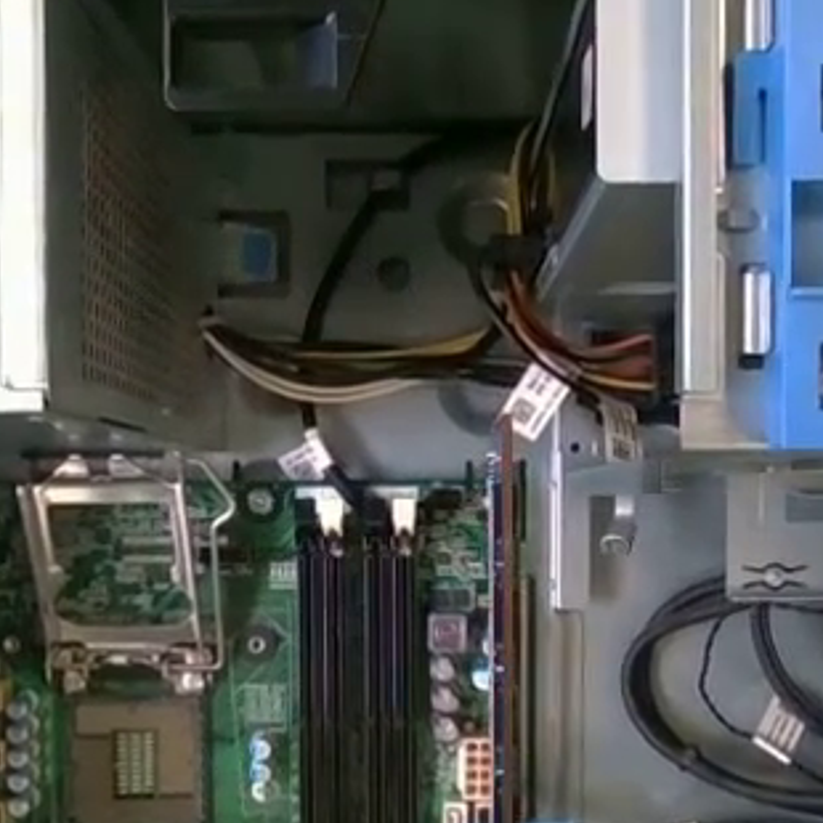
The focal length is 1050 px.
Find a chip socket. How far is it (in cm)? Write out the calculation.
Pixel: (139, 763)
Opposite edges: (71, 767), (204, 764)
Apparent size = √((204 - 71)² + (767 - 764)²) = 133 px
True size ≈ 4.0 cm
Distance from the camera = focal length · true size / apparent size = 1050 · 4.0 / 133 = 31.6 cm
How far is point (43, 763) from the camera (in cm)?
31.9
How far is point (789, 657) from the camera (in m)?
0.33
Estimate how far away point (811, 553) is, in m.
0.28
